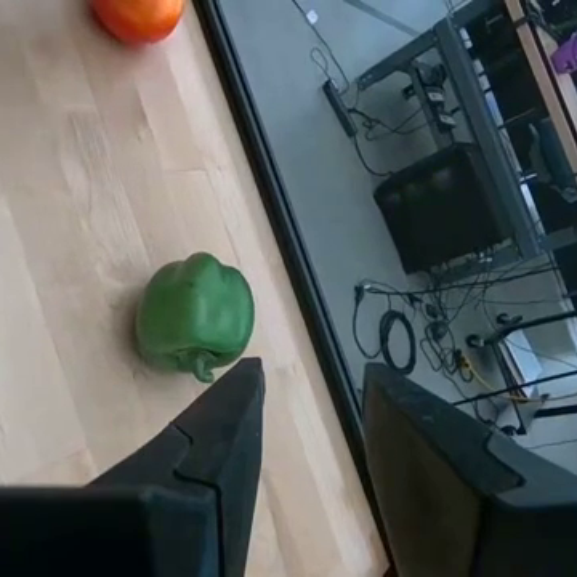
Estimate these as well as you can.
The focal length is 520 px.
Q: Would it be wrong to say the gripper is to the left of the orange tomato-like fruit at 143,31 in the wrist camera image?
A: yes
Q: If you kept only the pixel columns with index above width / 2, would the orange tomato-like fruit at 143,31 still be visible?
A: no
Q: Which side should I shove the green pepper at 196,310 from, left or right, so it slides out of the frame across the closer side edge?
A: right
